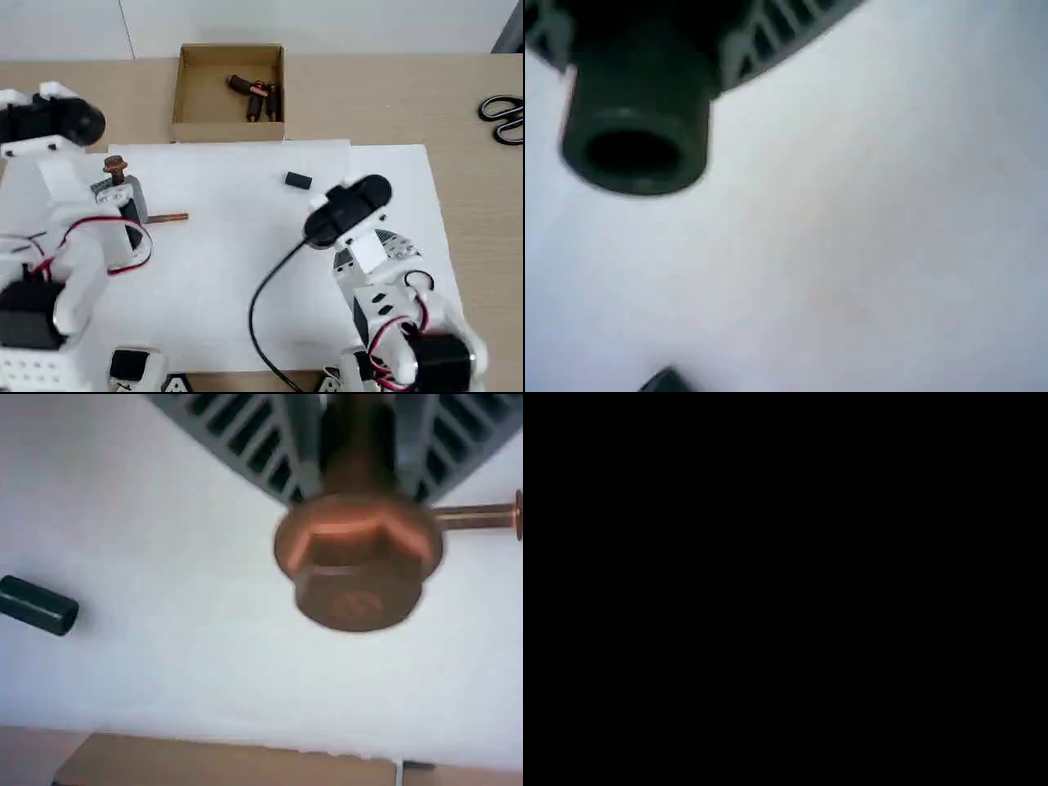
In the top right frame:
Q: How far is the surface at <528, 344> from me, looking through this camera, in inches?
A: 8.8 in
